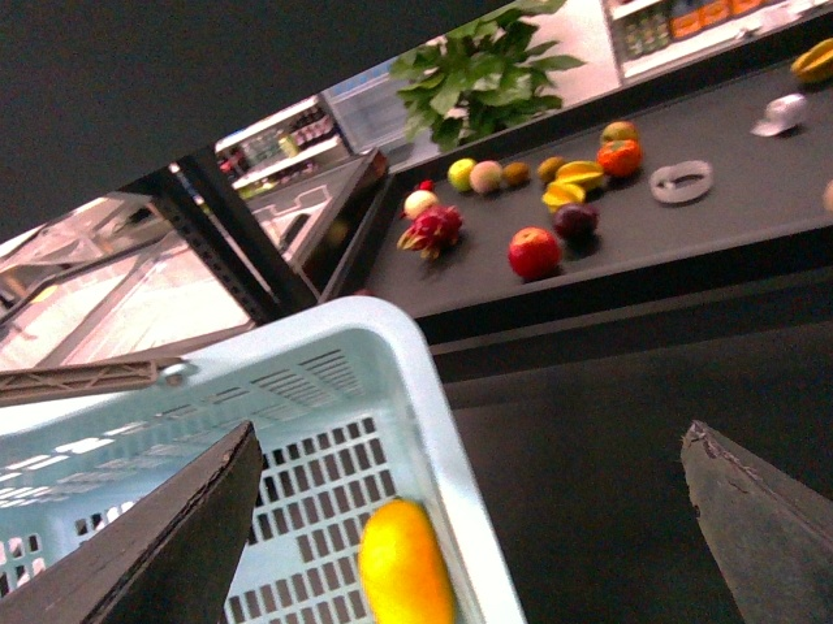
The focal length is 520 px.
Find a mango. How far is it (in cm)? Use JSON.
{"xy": [405, 566], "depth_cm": 36.5}
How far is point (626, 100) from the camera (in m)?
1.259
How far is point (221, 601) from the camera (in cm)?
8.3
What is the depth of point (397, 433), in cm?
43.0
